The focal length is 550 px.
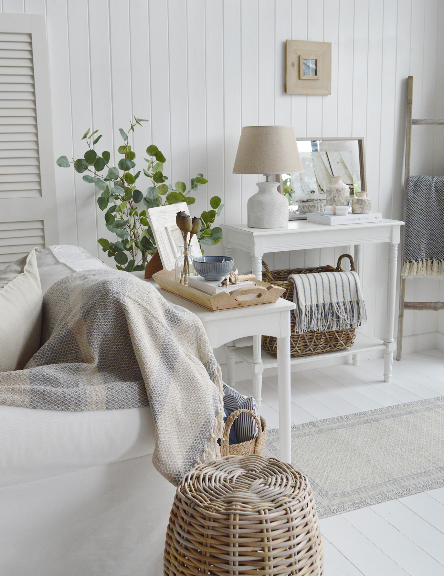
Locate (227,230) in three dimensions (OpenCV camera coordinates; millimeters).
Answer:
(30, -293, 2790)

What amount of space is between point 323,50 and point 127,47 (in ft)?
3.41

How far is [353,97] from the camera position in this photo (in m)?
3.03

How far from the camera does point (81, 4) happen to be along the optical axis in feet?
7.83

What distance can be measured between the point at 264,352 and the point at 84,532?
1.75 m

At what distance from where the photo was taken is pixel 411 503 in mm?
1916

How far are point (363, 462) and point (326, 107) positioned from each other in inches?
72.5

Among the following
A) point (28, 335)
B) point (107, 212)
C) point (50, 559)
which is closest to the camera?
point (50, 559)

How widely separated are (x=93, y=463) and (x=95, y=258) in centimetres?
97

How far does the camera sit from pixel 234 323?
1.68m

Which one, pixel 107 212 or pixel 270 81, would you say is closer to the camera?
pixel 107 212

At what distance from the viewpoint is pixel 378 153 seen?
10.4ft

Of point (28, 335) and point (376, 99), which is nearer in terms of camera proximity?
point (28, 335)

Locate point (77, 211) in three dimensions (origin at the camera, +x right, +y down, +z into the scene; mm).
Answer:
(-667, -351, 2540)

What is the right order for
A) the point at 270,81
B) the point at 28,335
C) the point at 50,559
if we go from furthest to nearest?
the point at 270,81
the point at 28,335
the point at 50,559

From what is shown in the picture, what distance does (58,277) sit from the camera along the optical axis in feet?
5.32

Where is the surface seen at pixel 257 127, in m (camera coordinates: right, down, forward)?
(0.16, -0.72, 2.48)

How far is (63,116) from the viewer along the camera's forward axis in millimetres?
2441

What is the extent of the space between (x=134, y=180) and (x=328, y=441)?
55.3 inches

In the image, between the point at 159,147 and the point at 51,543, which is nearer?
the point at 51,543

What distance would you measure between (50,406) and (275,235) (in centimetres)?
164

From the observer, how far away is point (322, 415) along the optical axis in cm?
262

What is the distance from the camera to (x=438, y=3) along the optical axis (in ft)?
10.3
